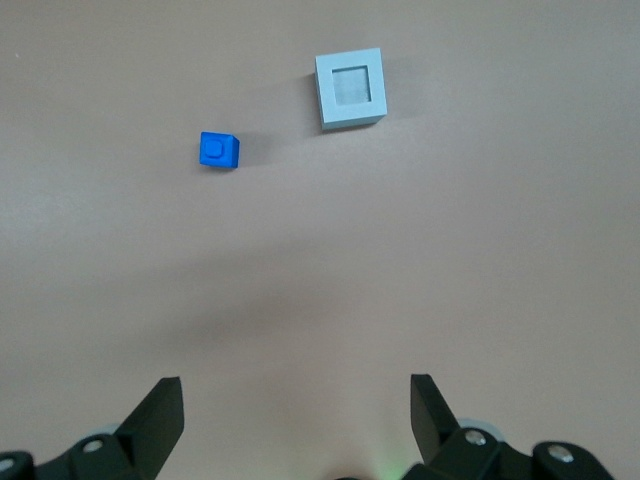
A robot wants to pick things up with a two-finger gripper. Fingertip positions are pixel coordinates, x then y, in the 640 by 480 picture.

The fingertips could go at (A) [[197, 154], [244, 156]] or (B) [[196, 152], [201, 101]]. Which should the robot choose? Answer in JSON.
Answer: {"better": "A", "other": "slips"}

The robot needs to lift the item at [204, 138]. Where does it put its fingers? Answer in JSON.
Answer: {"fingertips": [[197, 148], [243, 153]]}

